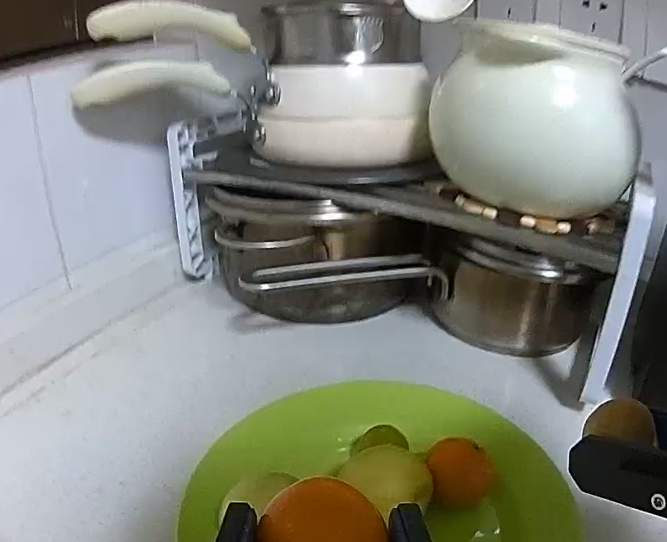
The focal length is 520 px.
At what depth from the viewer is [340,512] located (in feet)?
0.327

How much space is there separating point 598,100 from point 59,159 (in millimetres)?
405

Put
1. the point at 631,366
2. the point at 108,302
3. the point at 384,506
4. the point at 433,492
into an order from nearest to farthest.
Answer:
the point at 384,506 → the point at 433,492 → the point at 631,366 → the point at 108,302

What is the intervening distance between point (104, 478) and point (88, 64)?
0.336 metres

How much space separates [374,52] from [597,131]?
19.0cm

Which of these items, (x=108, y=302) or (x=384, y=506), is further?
(x=108, y=302)

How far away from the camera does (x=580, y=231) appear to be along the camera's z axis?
12.87 inches

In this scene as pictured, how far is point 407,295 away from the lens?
1.610 ft

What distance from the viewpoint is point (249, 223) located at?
422mm

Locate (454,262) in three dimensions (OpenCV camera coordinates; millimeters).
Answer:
(98, -8, 415)

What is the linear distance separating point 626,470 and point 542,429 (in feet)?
0.748

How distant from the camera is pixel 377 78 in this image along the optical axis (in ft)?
1.291

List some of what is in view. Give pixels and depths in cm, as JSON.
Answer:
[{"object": "green plate", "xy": [531, 539], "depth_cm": 23.5}, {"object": "pot rack", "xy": [413, 193], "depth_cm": 38.2}, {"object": "pale ceramic pot", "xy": [535, 143], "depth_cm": 29.9}, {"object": "brown fruit", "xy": [624, 419], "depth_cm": 14.2}]

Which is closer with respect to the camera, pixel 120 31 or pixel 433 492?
pixel 433 492

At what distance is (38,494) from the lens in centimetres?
27.2

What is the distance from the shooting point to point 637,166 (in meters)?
0.314

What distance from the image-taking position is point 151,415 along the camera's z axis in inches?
13.62

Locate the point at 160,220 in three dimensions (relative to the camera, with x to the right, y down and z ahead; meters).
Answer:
(-0.173, -0.056, 0.506)
